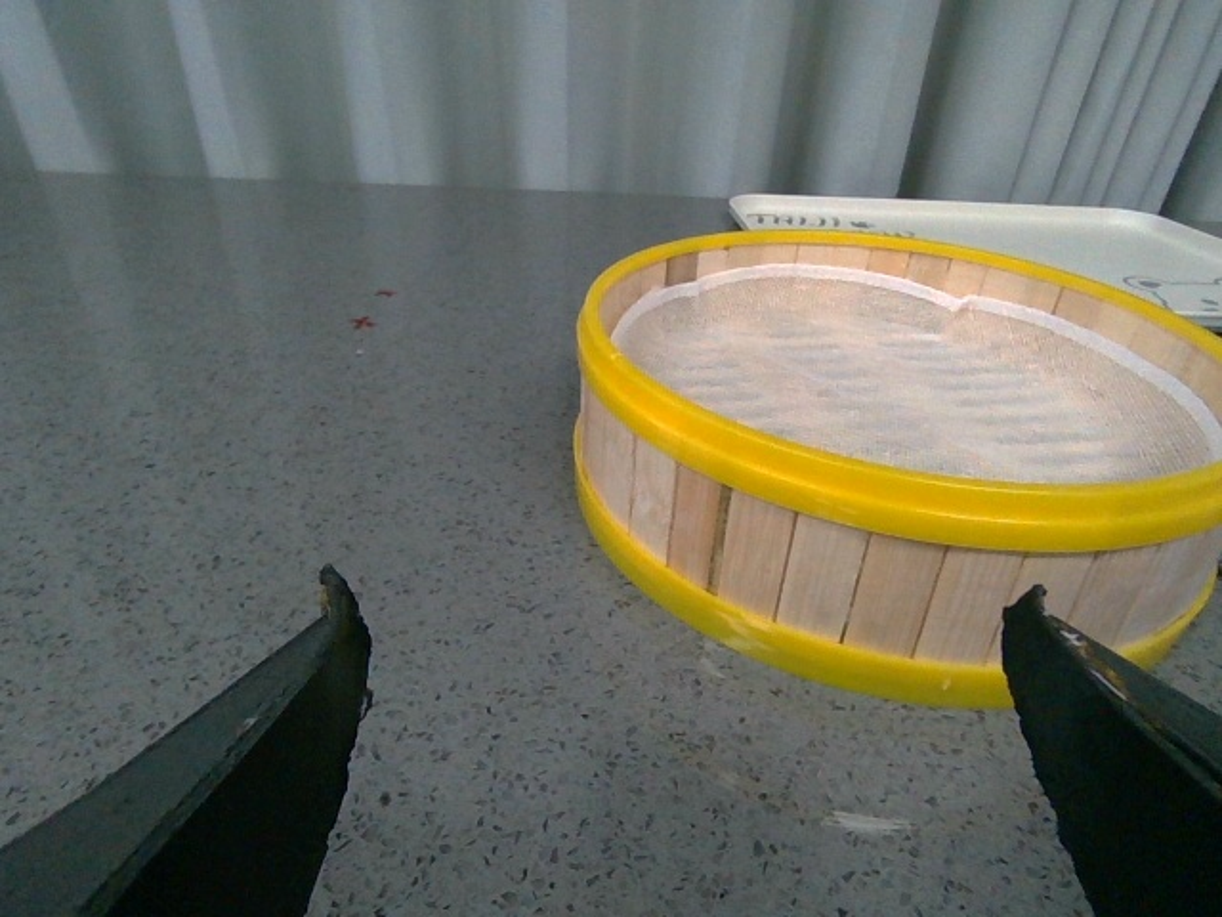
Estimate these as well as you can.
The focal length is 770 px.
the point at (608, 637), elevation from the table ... 0.0 cm
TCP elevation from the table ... 8.4 cm
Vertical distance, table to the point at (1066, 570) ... 4.5 cm
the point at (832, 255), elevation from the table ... 5.9 cm
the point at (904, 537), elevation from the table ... 5.3 cm
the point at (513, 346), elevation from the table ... 0.0 cm
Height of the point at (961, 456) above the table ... 2.9 cm
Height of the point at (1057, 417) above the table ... 2.9 cm
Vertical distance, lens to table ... 15.5 cm
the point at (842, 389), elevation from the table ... 3.0 cm
